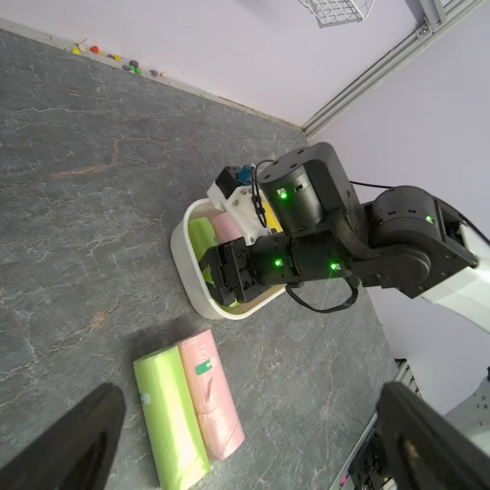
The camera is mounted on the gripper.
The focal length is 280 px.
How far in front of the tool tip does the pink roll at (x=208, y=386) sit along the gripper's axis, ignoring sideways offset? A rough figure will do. 15 centimeters
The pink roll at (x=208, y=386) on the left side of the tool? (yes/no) yes
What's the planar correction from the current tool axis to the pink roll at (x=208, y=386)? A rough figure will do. 4 centimeters left; 20 centimeters down
